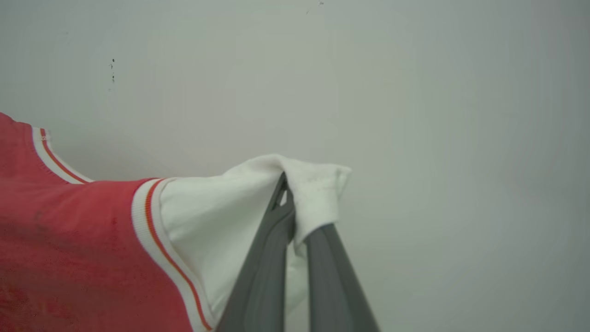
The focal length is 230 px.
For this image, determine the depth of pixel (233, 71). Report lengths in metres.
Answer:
0.338m
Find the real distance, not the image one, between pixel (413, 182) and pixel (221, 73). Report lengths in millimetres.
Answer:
357mm
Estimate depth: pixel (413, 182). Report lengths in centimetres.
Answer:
38.0cm
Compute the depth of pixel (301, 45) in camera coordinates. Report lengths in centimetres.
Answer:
30.6cm
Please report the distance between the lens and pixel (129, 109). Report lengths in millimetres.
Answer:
358mm
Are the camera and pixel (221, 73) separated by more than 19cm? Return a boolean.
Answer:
true
